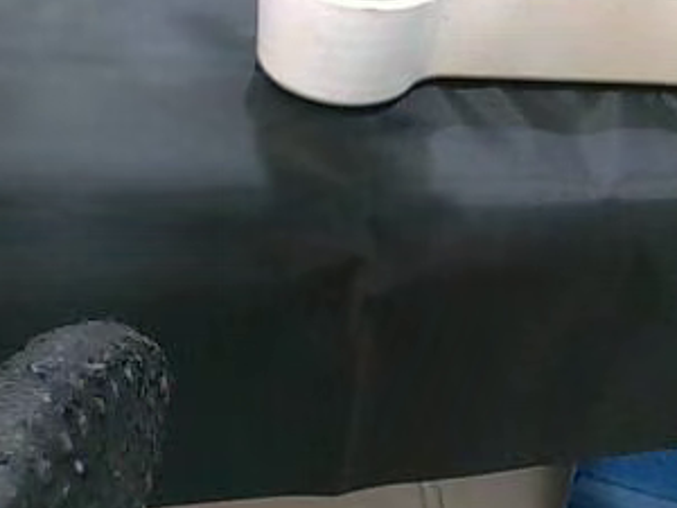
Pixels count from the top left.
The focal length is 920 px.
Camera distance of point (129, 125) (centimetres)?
Around 24.6 cm.
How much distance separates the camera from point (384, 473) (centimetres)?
Roughly 27.5 cm from the viewpoint.
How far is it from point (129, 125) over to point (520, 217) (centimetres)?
Best guess: 10.8 cm.
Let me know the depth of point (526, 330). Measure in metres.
0.263 m from the camera.
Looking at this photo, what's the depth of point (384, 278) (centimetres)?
I'd say 24.4 cm.
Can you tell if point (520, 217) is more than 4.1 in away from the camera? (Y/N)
Y
